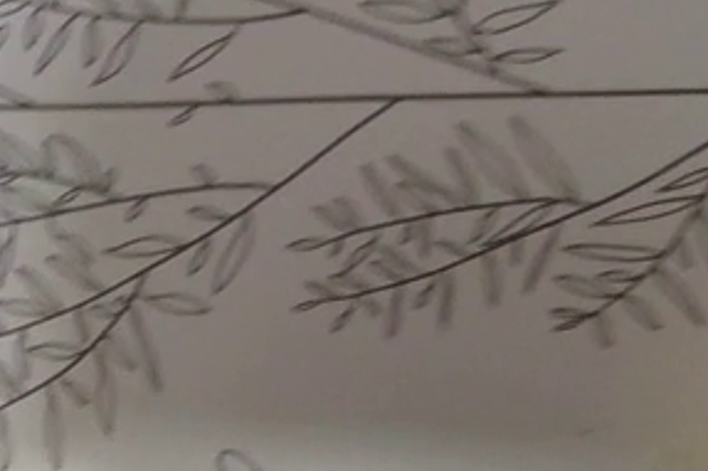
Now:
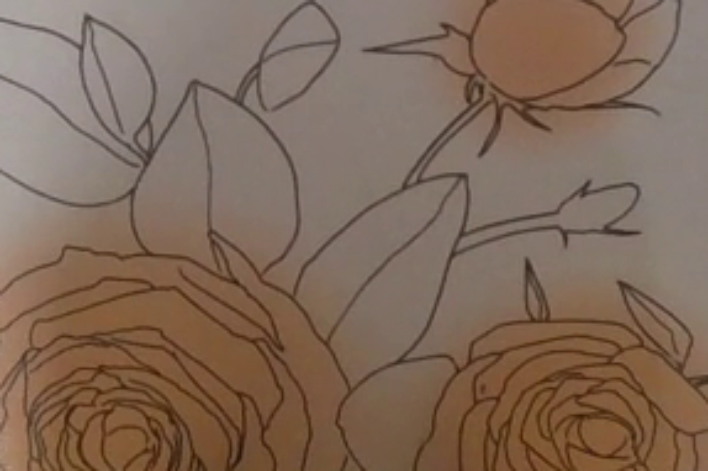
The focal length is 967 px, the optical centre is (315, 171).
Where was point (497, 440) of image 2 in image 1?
out of view
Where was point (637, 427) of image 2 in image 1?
out of view
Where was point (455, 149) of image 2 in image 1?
out of view
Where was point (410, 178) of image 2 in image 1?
out of view
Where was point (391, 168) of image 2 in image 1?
out of view
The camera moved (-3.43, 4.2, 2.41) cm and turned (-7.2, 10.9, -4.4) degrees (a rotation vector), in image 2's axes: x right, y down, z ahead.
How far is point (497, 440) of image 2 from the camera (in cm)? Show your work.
Same point in image 1: out of view, so can't triangulate
Depth by eye ≈ 9.1 cm
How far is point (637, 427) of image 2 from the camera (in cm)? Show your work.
Same point in image 1: out of view, so can't triangulate
Depth by eye ≈ 9.1 cm
